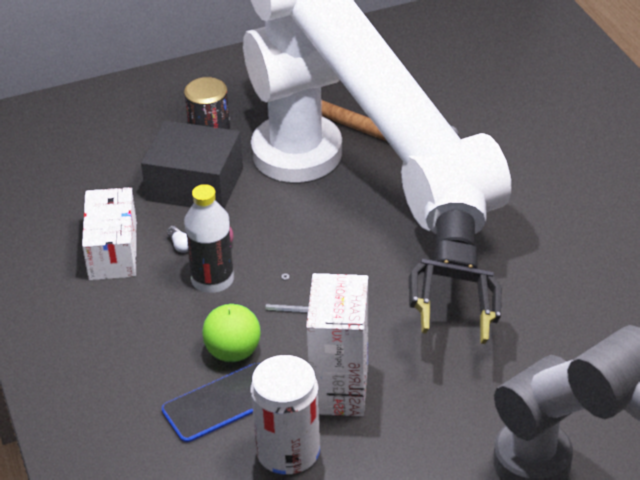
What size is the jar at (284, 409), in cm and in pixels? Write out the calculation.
Physical size ≈ 15.4 cm
Edge pixels: (283, 356), (287, 473)
Apparent size = √((287 - 283)² + (473 - 356)²) = 117 px
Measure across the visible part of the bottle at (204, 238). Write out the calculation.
Physical size ≈ 5.9 cm
Edge pixels: (187, 241), (229, 236)
Apparent size = √((229 - 187)² + (241 - 236)²) = 42 px
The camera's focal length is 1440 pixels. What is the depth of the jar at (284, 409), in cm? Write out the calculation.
Depth = focal length × physical size / apparent size = 1440 × 15.4 / 117 = 189.5 cm
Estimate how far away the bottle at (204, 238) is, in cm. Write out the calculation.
Depth = focal length × physical size / apparent size = 1440 × 5.9 / 42 = 202.3 cm
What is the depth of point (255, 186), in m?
2.259
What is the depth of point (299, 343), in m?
2.004
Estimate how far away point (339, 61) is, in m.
2.031
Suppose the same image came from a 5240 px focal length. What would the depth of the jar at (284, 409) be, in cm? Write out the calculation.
Depth = focal length × physical size / apparent size = 5240 × 15.4 / 117 = 689.7 cm
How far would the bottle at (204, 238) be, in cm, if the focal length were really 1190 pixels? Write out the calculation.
Depth = focal length × physical size / apparent size = 1190 × 5.9 / 42 = 167.2 cm
